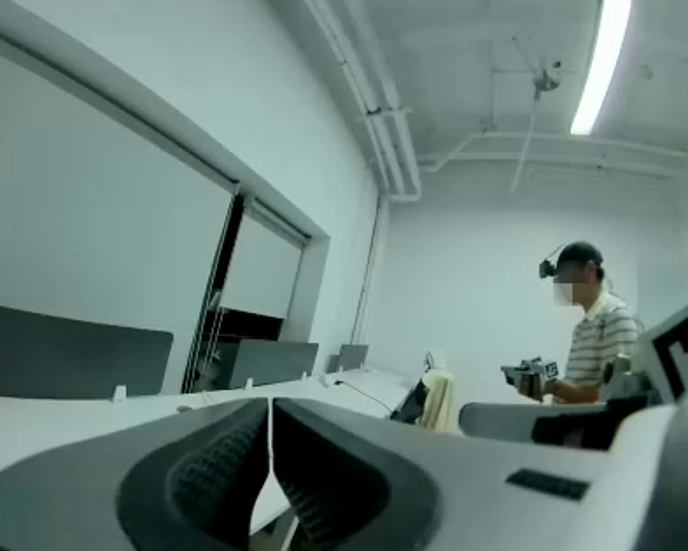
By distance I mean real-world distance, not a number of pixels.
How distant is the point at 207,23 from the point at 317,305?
1696mm

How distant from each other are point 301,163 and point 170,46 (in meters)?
0.94

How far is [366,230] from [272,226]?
133.0cm

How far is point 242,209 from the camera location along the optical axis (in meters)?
1.32

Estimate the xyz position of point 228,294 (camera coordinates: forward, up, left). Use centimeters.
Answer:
(128.6, -10.8, 60.0)

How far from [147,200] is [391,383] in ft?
7.12

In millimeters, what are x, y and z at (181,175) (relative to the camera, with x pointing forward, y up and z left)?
(875, 412, 638)

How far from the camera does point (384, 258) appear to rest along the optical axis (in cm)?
299.4

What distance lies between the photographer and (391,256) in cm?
298.7

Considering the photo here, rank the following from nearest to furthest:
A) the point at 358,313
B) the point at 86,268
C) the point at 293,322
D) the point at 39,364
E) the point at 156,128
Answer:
1. the point at 39,364
2. the point at 86,268
3. the point at 156,128
4. the point at 293,322
5. the point at 358,313

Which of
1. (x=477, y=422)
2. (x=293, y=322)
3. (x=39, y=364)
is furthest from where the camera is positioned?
(x=293, y=322)

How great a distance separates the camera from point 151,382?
679mm

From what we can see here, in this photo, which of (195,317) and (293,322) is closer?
(195,317)

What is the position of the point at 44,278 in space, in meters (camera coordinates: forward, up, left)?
(0.448, -0.022, 0.855)

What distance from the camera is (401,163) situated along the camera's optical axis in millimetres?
2628

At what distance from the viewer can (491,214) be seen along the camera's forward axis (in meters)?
2.79

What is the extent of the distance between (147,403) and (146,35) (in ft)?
4.13

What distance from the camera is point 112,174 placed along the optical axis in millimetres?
614

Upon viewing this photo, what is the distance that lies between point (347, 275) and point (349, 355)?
698 millimetres

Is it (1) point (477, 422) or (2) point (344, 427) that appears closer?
(2) point (344, 427)

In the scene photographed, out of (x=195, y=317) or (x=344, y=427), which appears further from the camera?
(x=195, y=317)

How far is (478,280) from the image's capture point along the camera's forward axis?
2.68m

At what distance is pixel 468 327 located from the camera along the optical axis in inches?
102.67
